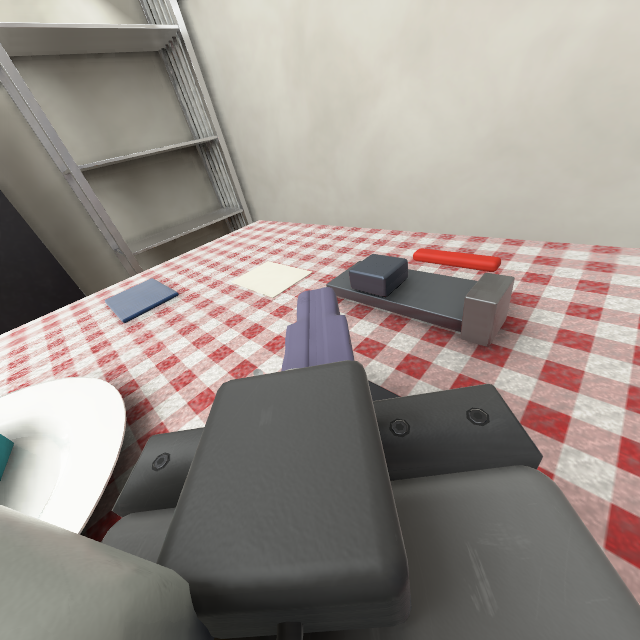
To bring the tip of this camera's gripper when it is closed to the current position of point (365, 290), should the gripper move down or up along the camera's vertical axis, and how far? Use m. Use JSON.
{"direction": "up", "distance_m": 0.031}

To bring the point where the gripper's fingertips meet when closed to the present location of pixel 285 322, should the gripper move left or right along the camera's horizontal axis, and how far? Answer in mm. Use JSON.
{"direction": "left", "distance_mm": 46}

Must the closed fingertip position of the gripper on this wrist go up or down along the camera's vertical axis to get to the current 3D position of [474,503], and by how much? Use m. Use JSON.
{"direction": "down", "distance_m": 0.039}

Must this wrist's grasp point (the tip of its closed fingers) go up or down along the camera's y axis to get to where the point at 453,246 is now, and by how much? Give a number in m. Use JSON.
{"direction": "up", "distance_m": 0.112}

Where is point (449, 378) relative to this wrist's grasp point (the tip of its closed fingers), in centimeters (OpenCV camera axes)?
(11.2, 5.7, 8.2)

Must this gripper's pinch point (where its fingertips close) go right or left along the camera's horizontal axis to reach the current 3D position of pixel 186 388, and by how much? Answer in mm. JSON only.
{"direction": "left", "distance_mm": 145}

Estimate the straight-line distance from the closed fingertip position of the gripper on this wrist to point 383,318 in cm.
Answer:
18.6

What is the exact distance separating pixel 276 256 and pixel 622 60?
86.5cm

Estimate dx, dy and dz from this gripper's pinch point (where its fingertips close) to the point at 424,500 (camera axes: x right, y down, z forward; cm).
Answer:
(1.9, 4.0, -10.6)

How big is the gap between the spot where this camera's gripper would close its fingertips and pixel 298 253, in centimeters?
42.4

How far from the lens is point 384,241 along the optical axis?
1.699 feet

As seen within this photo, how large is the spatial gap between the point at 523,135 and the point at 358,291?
81.9 centimetres

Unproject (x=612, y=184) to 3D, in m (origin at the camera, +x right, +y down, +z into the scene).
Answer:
(0.749, -0.347, 0.708)

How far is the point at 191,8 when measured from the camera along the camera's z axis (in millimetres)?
1315

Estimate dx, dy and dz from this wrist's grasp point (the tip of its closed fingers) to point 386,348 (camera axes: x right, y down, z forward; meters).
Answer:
(0.069, 0.035, 0.128)

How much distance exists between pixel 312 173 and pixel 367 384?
1495 millimetres

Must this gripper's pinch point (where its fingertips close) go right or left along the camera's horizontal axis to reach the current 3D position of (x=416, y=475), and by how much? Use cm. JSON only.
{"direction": "right", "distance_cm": 2.0}

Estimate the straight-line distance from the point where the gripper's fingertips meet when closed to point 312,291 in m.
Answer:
0.014

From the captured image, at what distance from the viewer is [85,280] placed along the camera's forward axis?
5.294 ft

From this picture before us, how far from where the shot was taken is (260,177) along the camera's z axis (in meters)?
1.639
